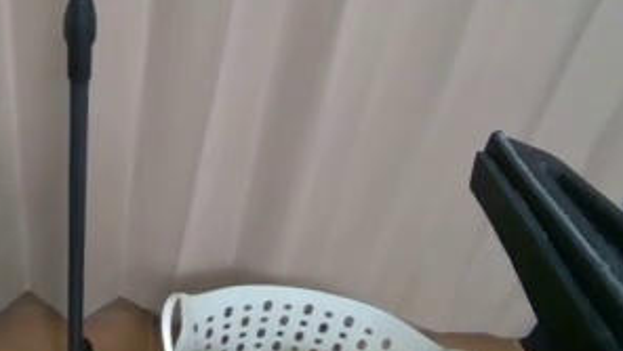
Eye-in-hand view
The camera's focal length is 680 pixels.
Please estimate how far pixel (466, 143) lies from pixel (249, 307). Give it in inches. Somewhere around 18 in.
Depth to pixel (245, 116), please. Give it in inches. Maybe 44 in.
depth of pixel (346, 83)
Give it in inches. Maybe 43 in.
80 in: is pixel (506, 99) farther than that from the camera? no
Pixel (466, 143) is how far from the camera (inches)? It's roughly 49 in from the lens.
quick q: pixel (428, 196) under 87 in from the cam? yes
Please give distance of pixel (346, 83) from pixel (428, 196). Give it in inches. That's roughly 12 in.
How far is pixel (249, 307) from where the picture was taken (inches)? Close to 46 in.
